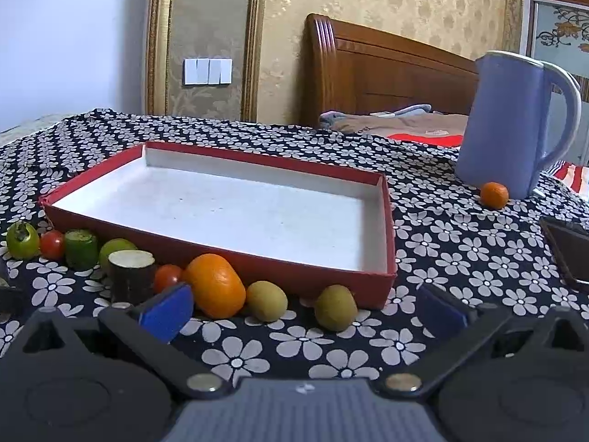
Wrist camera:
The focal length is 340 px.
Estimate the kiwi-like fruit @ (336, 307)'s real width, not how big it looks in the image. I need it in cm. approx. 3.0 centimeters
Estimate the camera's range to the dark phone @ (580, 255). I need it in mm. approx. 299 millimeters
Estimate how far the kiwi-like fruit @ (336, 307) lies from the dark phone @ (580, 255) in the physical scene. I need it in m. approx. 0.319 meters
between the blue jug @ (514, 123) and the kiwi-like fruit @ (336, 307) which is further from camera the blue jug
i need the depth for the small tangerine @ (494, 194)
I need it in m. approx. 0.423 meters
